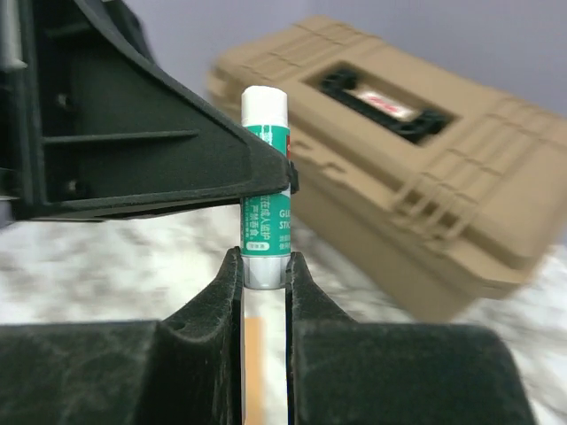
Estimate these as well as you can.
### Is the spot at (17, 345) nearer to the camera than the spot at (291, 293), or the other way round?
the spot at (17, 345)

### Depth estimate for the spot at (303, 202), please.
about 18.6 inches

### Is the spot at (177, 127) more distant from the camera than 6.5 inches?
no

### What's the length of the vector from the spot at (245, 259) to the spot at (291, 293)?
about 1.4 inches

